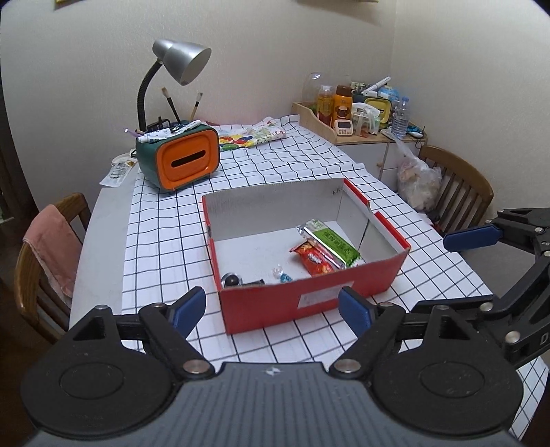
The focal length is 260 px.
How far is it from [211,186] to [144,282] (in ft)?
1.085

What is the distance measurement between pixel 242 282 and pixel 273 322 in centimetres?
9.8

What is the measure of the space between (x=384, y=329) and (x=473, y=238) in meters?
0.156

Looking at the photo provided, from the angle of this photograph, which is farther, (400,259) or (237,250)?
(237,250)

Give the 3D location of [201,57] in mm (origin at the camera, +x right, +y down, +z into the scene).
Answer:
(-204, -492, 600)

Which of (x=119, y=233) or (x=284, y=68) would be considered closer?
(x=119, y=233)

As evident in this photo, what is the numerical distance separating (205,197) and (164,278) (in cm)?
16.1

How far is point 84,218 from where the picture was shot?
649 mm

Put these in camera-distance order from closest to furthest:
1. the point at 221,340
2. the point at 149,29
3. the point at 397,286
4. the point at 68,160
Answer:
the point at 221,340
the point at 397,286
the point at 149,29
the point at 68,160

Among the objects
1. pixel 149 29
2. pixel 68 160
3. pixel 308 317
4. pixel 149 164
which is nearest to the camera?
pixel 308 317

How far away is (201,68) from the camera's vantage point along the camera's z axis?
66.4cm

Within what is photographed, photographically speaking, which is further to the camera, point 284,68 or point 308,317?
point 284,68

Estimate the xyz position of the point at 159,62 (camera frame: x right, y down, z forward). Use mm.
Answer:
(-348, -511, 616)

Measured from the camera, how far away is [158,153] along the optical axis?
1.754 ft

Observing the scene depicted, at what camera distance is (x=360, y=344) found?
0.069 m

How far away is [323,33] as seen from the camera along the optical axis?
0.899 m

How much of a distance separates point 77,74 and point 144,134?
542mm

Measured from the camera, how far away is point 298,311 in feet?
1.156

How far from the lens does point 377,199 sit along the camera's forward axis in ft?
2.115

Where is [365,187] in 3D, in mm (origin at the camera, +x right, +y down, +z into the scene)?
(265, -115, 689)

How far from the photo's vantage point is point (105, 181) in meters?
0.674

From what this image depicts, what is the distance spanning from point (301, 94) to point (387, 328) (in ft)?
3.856

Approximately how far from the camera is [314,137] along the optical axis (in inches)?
37.55
